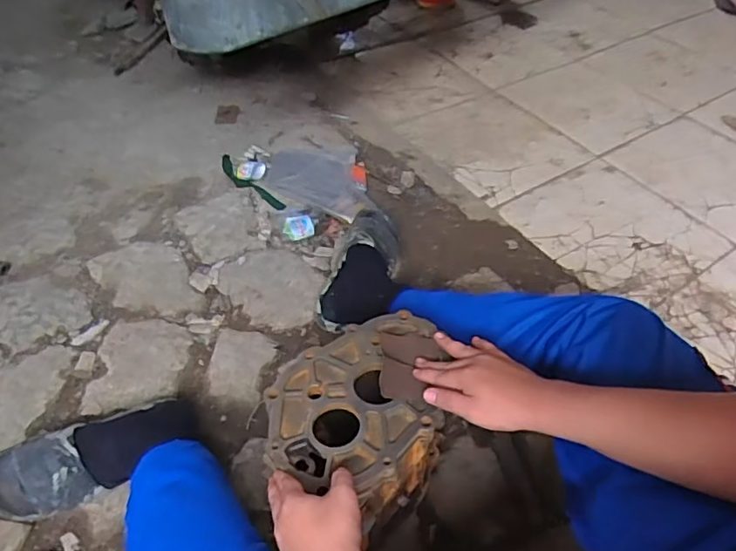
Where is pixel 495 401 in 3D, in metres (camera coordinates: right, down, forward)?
(0.139, 0.137, 0.599)

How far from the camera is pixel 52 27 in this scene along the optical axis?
1.614m

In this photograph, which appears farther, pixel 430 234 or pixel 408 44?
pixel 408 44

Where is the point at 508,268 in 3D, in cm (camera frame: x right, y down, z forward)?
(30.4, -1.4, 119.5)

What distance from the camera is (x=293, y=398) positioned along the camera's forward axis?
696 millimetres

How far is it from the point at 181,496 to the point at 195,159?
91.3 centimetres

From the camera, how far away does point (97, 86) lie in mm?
1488

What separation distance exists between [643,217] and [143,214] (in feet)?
3.821

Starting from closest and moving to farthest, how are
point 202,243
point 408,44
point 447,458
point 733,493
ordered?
point 733,493 → point 447,458 → point 202,243 → point 408,44

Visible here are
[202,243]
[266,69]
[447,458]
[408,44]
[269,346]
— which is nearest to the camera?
[447,458]

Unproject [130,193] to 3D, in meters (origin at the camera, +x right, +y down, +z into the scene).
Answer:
(-0.548, -0.188, 1.274)

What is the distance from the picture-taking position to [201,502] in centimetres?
62.8

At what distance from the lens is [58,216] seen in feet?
3.921

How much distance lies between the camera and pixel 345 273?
1055mm

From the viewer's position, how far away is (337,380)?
0.716 meters

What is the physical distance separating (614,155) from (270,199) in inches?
36.64

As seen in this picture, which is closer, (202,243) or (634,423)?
(634,423)

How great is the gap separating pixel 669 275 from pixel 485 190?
0.451 metres

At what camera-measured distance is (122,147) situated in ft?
4.364

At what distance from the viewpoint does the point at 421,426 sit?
66.8cm

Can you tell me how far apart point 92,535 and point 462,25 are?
1.786m

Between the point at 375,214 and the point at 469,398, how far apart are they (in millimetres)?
598

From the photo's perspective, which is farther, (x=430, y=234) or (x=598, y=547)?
(x=430, y=234)
